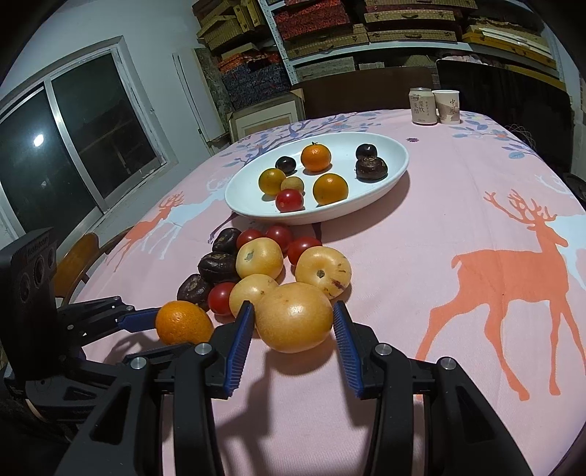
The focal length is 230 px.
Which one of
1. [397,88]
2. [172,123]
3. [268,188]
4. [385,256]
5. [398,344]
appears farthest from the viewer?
[172,123]

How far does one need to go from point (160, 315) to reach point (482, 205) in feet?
1.066

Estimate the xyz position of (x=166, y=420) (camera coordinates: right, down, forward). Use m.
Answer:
(-0.100, 0.133, 0.116)

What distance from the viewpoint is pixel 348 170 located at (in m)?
0.303

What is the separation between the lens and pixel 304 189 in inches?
11.70

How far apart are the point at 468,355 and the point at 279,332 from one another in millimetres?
121

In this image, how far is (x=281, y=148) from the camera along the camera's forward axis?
1.267ft

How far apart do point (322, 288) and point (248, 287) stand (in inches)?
2.04

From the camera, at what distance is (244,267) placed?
188 mm

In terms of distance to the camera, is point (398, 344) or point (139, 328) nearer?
point (398, 344)

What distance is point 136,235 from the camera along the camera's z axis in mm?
385

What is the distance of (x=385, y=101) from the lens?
104.1 cm

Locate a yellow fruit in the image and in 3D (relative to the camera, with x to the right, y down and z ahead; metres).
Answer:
(294, 317), at (0.000, 0.034, 0.110)

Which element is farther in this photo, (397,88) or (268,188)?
(397,88)

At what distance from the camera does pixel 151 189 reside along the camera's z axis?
1211 millimetres

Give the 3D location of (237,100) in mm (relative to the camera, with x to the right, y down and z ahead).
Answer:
(-464, -1214, 1506)

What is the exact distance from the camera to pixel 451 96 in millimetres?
327

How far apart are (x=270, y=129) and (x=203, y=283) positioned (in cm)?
70.3
